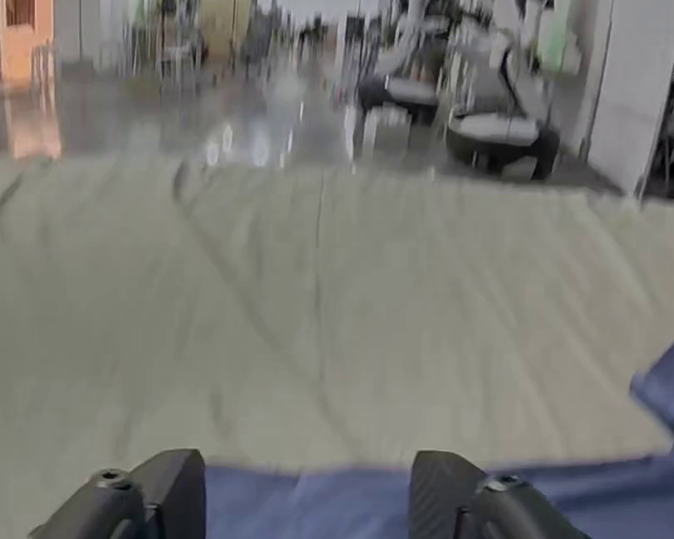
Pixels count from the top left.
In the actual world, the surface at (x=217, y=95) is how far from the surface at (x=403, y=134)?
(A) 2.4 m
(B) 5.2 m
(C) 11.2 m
(A) 2.4 m

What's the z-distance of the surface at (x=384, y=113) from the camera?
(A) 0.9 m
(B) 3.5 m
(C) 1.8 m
(B) 3.5 m

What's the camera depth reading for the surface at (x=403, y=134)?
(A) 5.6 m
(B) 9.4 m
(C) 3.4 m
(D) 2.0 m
(C) 3.4 m

